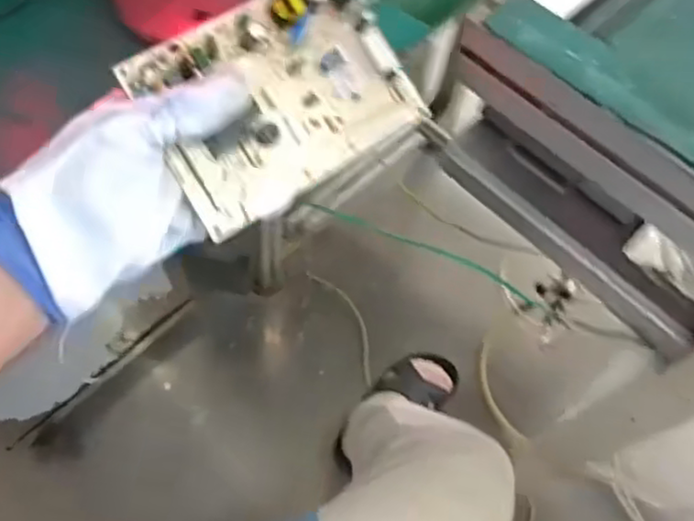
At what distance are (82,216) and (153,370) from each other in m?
0.878

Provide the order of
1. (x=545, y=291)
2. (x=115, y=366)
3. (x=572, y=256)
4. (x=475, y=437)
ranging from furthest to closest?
(x=115, y=366)
(x=545, y=291)
(x=475, y=437)
(x=572, y=256)

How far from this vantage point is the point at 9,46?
0.457 meters

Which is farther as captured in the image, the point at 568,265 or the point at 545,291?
the point at 545,291

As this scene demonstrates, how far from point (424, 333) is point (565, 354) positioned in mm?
226

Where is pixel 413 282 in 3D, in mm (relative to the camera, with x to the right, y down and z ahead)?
(111, 37, 1243)

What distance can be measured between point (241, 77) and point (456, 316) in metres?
0.966

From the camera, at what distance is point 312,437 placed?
3.592 ft

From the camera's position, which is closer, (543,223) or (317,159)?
(317,159)

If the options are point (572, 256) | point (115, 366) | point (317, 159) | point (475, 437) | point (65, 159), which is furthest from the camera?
point (115, 366)

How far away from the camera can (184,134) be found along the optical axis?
0.304 m

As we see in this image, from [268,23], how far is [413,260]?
2.992 ft

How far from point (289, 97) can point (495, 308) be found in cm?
92.5

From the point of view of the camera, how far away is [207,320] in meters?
1.132

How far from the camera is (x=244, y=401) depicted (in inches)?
44.74

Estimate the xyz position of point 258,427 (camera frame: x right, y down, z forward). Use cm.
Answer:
(-15.0, 27.0, 113.1)

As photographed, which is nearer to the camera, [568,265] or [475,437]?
[568,265]

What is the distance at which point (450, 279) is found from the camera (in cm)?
123.7

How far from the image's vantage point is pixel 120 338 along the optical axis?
0.990 metres

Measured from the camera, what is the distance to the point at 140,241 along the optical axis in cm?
30.7

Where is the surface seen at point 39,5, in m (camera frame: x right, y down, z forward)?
(-0.229, -0.189, 0.472)

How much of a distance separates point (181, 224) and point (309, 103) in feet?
0.305

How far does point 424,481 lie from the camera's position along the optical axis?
63.9 centimetres
